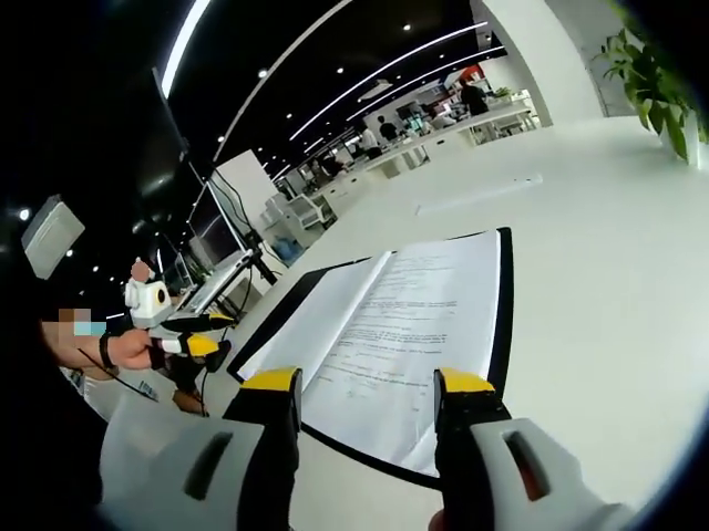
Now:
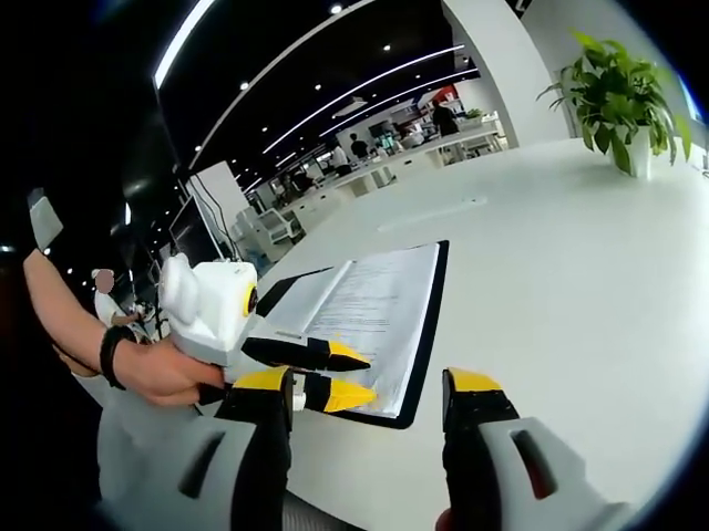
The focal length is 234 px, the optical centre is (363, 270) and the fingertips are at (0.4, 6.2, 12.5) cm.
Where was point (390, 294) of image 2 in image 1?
[446, 296]
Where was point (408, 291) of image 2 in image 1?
[469, 291]
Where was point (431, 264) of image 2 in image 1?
[494, 258]
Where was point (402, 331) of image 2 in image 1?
[468, 340]
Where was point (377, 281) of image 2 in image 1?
[426, 277]
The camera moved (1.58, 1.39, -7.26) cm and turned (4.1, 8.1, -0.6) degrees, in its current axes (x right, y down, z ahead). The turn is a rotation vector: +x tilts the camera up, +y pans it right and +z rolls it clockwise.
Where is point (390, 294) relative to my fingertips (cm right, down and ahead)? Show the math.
In image 1: (446, 296)
Lens distortion: too large to triangulate
Depth ≈ 32.7 cm
Right of the camera = (x − centre x) × depth ÷ focal length = (390 − 363) × 32.7 ÷ 234 = 3.8 cm
Down from the camera = (y − centre y) × depth ÷ focal length = (294 − 270) × 32.7 ÷ 234 = 3.4 cm
From the fingertips = (right, down, depth) − fingertips = (3.8, 3.4, 32.7) − (0.4, 6.2, 12.5) = (3.4, -2.8, 20.2) cm
Would the fingertips close on that exact spot? no
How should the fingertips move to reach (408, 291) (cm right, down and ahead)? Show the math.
In image 1: (469, 291)
Lens distortion: too large to triangulate
Depth ≈ 31.4 cm
Right of the camera = (x − centre x) × depth ÷ focal length = (408 − 363) × 31.4 ÷ 234 = 6.0 cm
Down from the camera = (y − centre y) × depth ÷ focal length = (291 − 270) × 31.4 ÷ 234 = 2.8 cm
From the fingertips = (right, down, depth) − fingertips = (6.0, 2.8, 31.4) − (0.4, 6.2, 12.5) = (5.6, -3.4, 18.9) cm
Would the fingertips close on that exact spot? no
